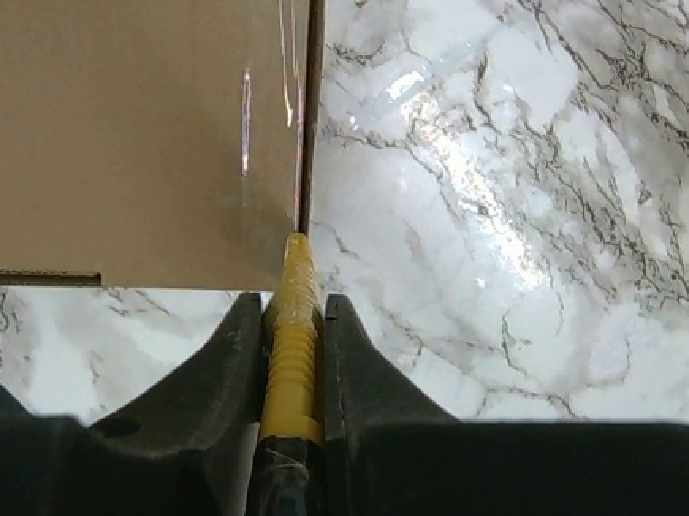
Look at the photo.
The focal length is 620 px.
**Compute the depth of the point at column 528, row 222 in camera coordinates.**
Roughly 26.6 cm from the viewpoint.

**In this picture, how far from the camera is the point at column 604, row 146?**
Roughly 25.7 cm.

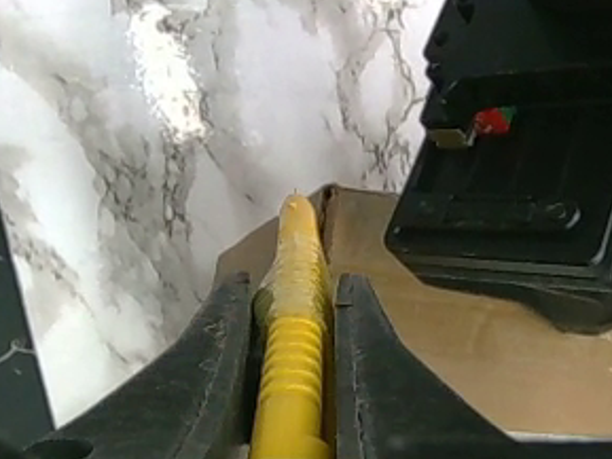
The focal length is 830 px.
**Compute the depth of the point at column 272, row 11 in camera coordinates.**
Roughly 41.8 cm from the viewpoint.

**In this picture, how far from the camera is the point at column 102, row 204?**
Roughly 38.9 cm.

